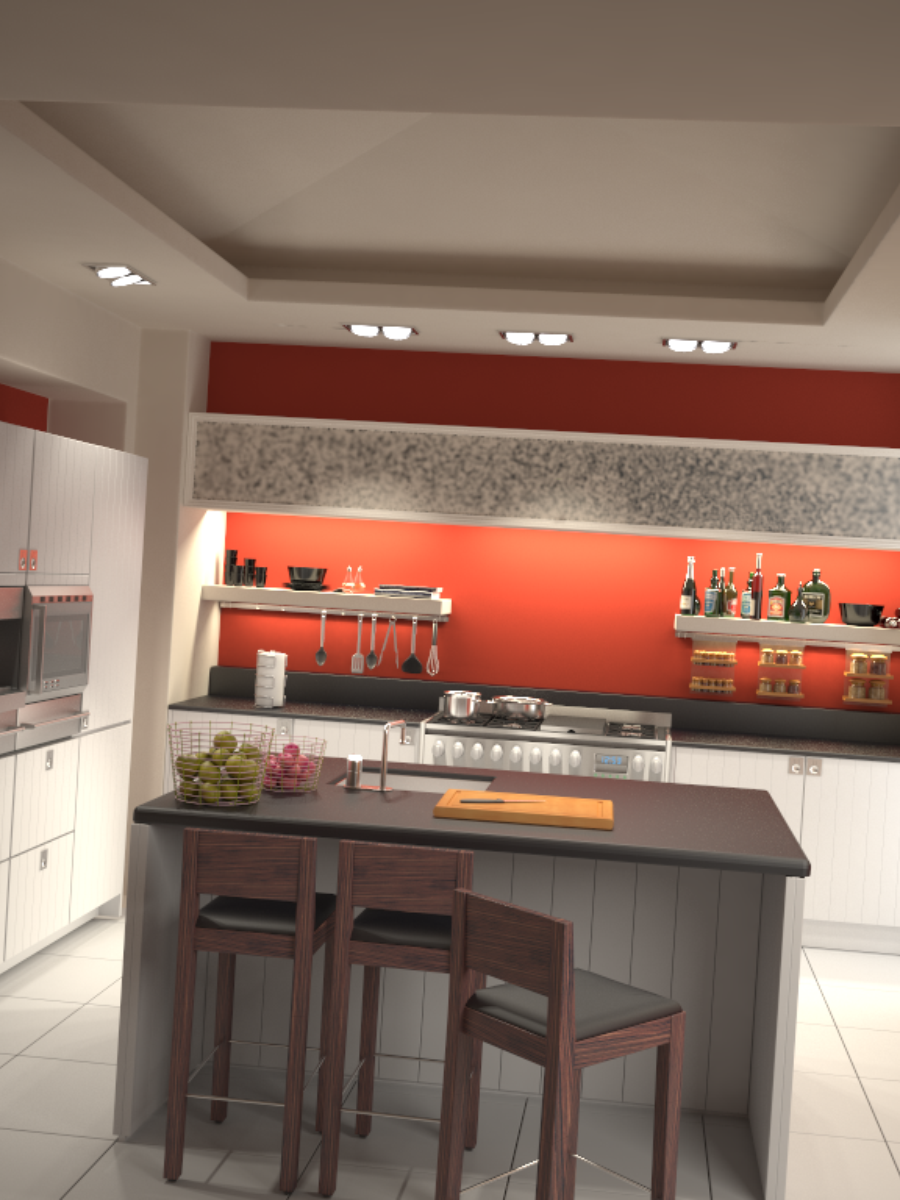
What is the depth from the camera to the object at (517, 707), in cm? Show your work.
Edge pixels: (480, 707), (546, 708)
True size across the line of sight ≈ 36.6 cm
Size in pixels = sqrt((546 - 480)^2 + (708 - 707)^2) = 66 px
Focal length ≈ 1390 px
Depth = focal length * true size / size in pixels = 1390 * 36.6 / 66 = 770.8 cm
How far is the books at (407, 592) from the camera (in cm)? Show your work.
Edge pixels: (374, 590), (440, 592)
True size across the line of sight ≈ 37.2 cm
Size in pixels = sqrt((440 - 374)^2 + (592 - 590)^2) = 66 px
Depth = focal length * true size / size in pixels = 1390 * 37.2 / 66 = 783.5 cm
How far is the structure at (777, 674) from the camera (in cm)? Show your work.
Edge pixels: (780, 641), (780, 699)
True size across the line of sight ≈ 32.8 cm
Size in pixels = 699 - 641 = 58 px
Depth = focal length * true size / size in pixels = 1390 * 32.8 / 58 = 786.1 cm
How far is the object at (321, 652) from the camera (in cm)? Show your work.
Edge pixels: (357, 615), (357, 673)
True size across the line of sight ≈ 34.1 cm
Size in pixels = 673 - 615 = 58 px
Depth = focal length * true size / size in pixels = 1390 * 34.1 / 58 = 817.2 cm
